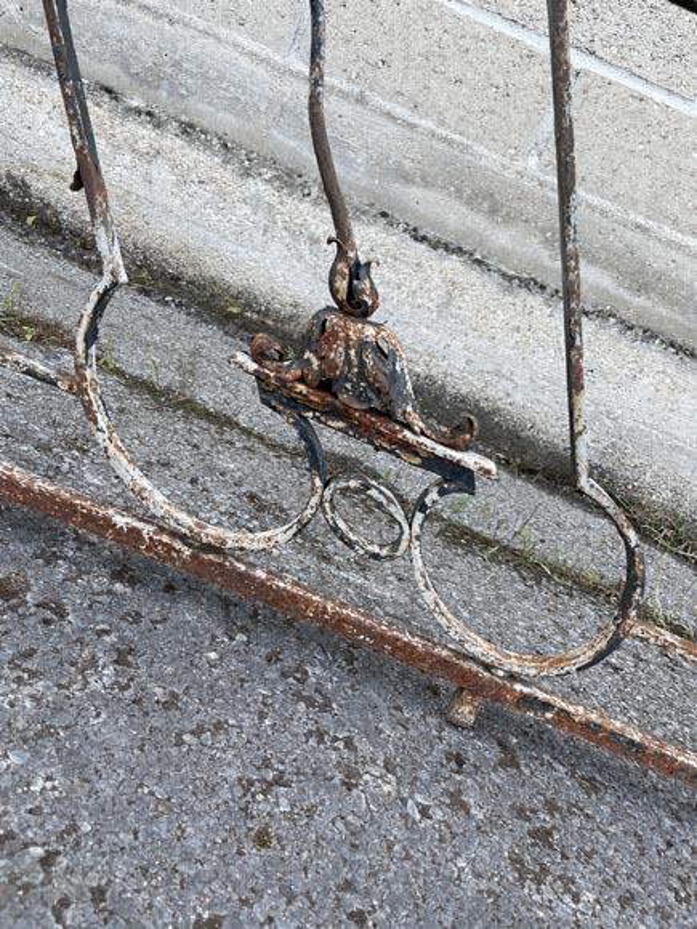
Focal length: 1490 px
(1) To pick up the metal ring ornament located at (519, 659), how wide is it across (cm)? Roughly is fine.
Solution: The estimated width of the metal ring ornament located at (519, 659) is 18 centimeters.
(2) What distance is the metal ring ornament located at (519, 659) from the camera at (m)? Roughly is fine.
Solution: Relative to the camera, the metal ring ornament located at (519, 659) sits at a depth of 1.28 meters.
